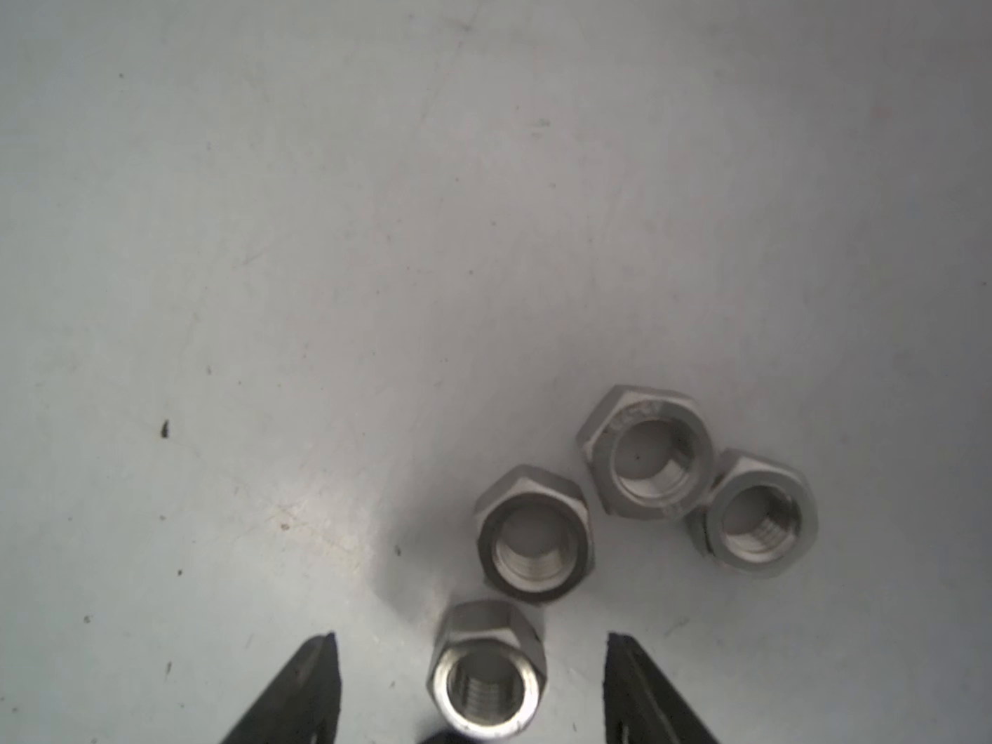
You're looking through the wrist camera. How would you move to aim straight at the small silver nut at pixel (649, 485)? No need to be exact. right 36 mm; up 27 mm
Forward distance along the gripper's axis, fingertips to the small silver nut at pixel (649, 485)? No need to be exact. 20 mm
